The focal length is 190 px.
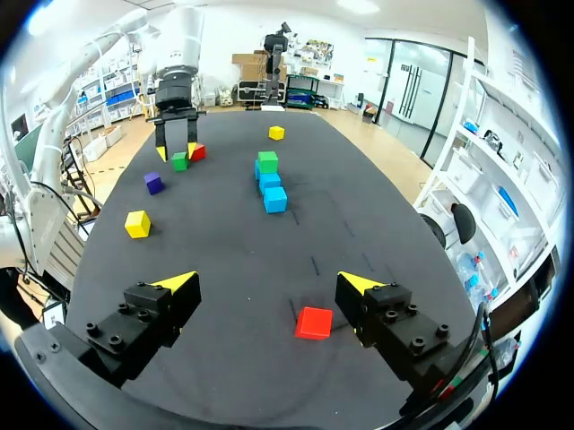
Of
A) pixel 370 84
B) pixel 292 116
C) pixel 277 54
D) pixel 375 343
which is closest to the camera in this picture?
pixel 375 343

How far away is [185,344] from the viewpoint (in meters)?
0.149

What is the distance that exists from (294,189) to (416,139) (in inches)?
153.45

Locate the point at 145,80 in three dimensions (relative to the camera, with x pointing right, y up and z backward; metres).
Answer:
(-2.704, 2.706, -2.565)

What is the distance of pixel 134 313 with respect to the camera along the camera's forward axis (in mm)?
50

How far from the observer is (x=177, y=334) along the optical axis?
64 millimetres

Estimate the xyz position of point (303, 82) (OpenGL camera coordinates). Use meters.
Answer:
(0.641, 2.822, -3.519)

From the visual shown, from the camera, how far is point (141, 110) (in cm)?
303.3

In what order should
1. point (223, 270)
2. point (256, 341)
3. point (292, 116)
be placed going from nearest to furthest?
point (256, 341) < point (223, 270) < point (292, 116)

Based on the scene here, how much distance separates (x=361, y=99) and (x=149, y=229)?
5221 millimetres

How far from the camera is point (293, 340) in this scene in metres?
0.169

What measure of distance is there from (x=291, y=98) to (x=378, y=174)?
3841 mm

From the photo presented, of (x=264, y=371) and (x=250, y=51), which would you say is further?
(x=250, y=51)

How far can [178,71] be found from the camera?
0.271 m

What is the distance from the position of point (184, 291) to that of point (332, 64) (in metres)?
5.080

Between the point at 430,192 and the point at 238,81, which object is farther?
the point at 238,81

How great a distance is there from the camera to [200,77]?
2.937 meters

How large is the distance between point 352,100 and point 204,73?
3.720m

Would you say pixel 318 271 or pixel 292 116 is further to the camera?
pixel 292 116

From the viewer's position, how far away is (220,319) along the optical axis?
0.179 metres

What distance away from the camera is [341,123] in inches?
126.85

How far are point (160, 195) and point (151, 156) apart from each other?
0.193 m

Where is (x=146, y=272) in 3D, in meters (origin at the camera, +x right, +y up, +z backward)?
(-0.172, -0.086, -0.202)
